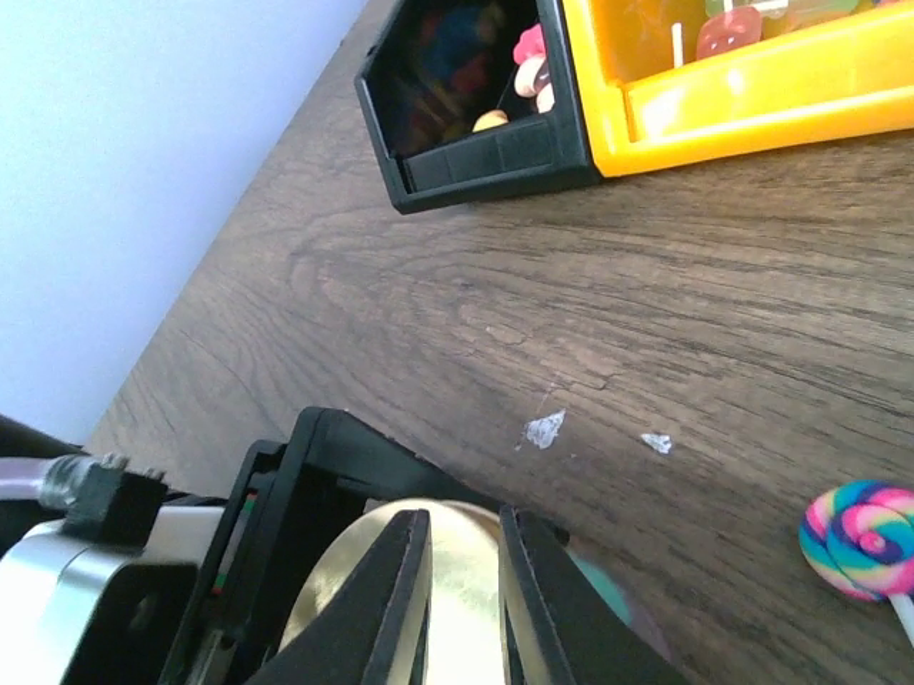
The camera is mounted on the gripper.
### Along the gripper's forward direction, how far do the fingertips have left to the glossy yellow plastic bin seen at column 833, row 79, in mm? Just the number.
87

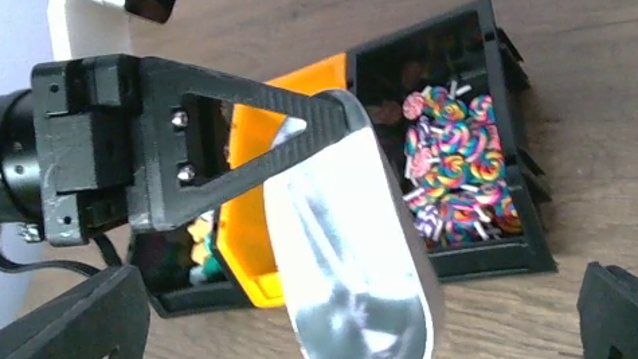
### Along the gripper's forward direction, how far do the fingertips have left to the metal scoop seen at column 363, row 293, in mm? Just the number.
73

